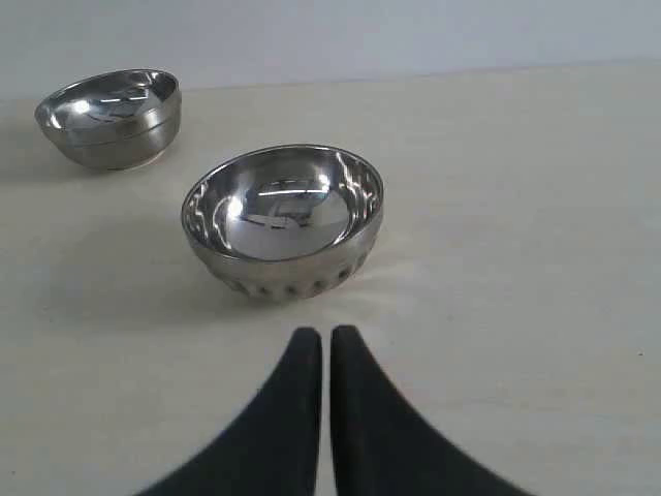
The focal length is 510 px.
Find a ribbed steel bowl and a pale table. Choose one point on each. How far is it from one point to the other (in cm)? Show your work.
Ribbed steel bowl: pixel (281, 220), depth ≈ 36.4 cm
Pale table: pixel (536, 310), depth ≈ 33.3 cm
Gap across the image ≈ 17.9 cm
Depth gap = 36.4 - 33.3 = 3.1 cm
Distance = √(gap across the image² + depth gap²) = √(17.9² + 3.1²) = 18.2 cm
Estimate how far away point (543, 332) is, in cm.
32.0
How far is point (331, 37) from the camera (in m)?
0.621
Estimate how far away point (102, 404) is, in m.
0.306
